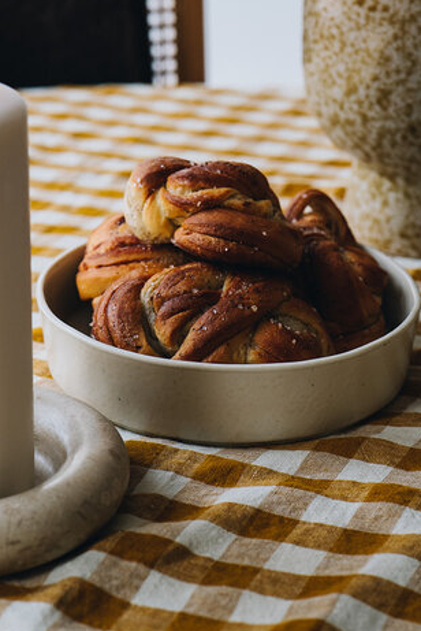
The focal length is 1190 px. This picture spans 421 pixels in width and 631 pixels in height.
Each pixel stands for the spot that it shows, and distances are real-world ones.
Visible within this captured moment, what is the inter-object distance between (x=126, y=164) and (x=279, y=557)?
642 mm

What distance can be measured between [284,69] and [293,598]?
8.66 ft

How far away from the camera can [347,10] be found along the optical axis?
35.6 inches

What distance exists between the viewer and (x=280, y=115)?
1310mm

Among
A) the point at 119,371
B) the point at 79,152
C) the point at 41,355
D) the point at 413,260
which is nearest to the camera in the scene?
the point at 119,371

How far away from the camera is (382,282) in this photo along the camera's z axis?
29.5 inches

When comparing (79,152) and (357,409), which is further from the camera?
(79,152)

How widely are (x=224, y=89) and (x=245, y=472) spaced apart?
2.66 feet

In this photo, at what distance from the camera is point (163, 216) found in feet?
2.26

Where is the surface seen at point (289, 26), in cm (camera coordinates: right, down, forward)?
(20, -75, 303)

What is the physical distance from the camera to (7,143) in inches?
19.8

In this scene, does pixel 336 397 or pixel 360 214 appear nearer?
pixel 336 397

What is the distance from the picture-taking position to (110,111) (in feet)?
4.29

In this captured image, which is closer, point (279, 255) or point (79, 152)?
point (279, 255)

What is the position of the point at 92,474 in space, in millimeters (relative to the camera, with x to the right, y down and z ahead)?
(-57, 77, 585)

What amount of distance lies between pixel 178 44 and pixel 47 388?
101 cm

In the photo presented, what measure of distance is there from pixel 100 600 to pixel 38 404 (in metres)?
0.13

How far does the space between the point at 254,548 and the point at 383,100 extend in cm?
44

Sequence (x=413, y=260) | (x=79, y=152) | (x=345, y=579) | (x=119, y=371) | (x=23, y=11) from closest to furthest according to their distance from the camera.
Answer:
1. (x=345, y=579)
2. (x=119, y=371)
3. (x=413, y=260)
4. (x=79, y=152)
5. (x=23, y=11)

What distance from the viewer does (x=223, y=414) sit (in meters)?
0.66

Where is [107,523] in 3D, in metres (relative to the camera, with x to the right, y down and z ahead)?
(-0.05, 0.10, 0.60)

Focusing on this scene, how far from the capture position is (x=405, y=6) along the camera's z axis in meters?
0.88

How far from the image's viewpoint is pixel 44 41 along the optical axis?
1514mm
